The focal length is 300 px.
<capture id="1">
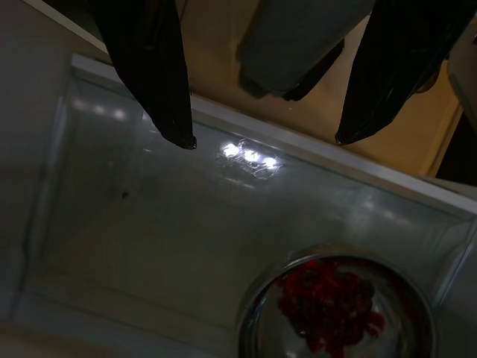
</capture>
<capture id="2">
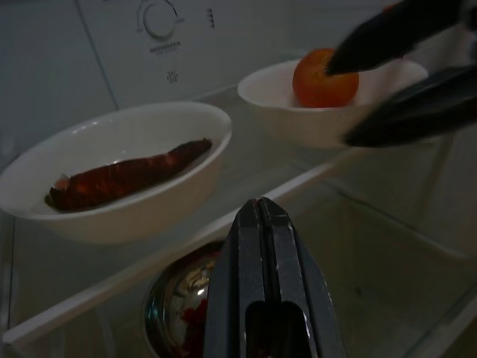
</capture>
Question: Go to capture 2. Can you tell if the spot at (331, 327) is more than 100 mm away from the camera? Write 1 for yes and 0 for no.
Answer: 0

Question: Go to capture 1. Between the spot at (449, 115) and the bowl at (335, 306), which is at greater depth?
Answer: spot at (449, 115)

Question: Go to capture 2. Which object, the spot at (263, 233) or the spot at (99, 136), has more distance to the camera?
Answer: spot at (99, 136)

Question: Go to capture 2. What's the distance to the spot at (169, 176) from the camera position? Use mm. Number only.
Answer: 239

